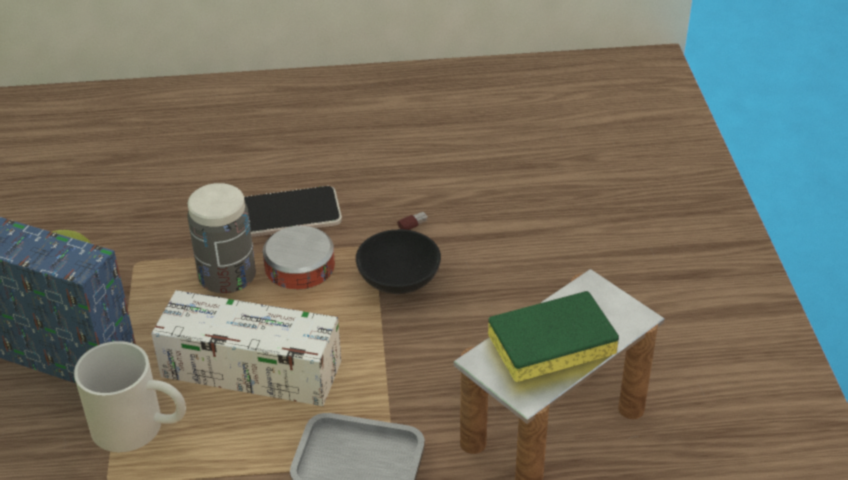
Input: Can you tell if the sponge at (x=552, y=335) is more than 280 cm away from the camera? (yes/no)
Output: no
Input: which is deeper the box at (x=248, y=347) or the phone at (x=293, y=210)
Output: the phone
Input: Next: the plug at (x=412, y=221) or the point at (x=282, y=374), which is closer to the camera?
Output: the point at (x=282, y=374)
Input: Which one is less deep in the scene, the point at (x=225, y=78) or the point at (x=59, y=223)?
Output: the point at (x=59, y=223)
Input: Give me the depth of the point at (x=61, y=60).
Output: 182 cm
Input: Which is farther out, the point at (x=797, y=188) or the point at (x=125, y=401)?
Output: the point at (x=797, y=188)
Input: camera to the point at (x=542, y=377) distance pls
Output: 122 cm
